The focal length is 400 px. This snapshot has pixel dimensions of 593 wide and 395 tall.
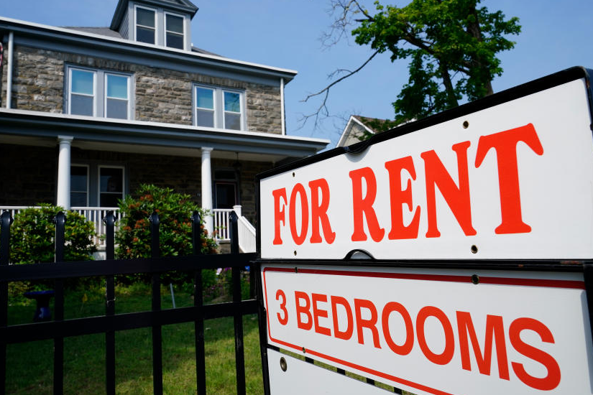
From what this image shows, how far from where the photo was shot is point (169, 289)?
29.5ft

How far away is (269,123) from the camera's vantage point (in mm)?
15835

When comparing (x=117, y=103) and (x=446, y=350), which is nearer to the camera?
(x=446, y=350)

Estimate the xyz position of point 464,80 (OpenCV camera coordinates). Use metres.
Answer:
(4.76, -3.32, 11.00)

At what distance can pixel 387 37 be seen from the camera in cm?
1106

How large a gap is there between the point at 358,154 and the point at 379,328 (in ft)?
1.97

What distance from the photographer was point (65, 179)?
10.6m

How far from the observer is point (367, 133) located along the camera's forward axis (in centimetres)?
1372

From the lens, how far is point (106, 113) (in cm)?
1317

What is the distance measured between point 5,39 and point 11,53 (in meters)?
0.61

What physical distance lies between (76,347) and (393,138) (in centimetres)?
556

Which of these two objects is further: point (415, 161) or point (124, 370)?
point (124, 370)

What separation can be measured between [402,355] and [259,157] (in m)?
14.1

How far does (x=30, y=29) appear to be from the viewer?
1204cm

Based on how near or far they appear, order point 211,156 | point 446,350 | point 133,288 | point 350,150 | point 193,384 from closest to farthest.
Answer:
point 446,350, point 350,150, point 193,384, point 133,288, point 211,156

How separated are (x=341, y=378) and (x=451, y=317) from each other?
55 cm

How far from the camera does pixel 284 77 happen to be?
16218mm

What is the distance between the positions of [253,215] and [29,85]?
331 inches

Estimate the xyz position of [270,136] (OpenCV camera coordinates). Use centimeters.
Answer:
(-87, -209, 1345)

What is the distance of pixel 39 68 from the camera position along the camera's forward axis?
12345 mm

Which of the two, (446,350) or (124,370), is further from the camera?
(124,370)

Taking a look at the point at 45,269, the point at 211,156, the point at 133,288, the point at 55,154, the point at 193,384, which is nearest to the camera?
the point at 45,269

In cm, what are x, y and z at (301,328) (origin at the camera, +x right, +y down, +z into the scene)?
(2, 55, 166)
